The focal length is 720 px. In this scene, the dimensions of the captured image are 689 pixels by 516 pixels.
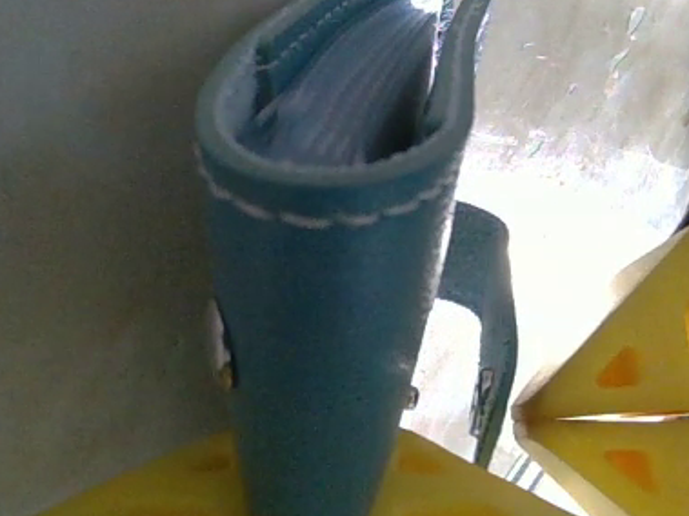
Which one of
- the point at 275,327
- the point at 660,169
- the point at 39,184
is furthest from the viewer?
the point at 660,169

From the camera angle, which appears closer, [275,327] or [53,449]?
[275,327]

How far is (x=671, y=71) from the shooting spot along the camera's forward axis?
219 mm

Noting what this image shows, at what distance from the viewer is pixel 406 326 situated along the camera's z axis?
0.051 m

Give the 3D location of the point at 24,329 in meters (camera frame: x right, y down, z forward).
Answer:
(-0.035, 0.008, 0.076)

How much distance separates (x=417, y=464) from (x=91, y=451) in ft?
0.139

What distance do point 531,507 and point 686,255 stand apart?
0.046 m

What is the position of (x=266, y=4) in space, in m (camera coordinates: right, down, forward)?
(-0.009, -0.030, 0.083)

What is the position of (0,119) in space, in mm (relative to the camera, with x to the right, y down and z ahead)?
(-32, -13, 64)

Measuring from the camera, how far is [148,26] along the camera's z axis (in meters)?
0.072

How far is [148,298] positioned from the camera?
0.292ft

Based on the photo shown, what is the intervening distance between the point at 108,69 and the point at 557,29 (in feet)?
0.343

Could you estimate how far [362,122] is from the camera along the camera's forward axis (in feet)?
0.264

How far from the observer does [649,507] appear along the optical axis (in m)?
0.096

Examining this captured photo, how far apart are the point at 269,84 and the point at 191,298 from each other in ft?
0.111

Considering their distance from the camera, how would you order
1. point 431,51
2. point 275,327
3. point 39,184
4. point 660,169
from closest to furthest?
point 275,327 < point 39,184 < point 431,51 < point 660,169

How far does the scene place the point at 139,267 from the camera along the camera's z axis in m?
0.086

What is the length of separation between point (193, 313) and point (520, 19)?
0.270ft

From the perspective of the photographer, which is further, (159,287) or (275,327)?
(159,287)

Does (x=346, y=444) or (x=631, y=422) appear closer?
(x=346, y=444)

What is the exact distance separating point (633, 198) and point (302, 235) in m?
0.222

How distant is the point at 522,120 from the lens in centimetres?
15.1

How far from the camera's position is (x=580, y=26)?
0.506ft
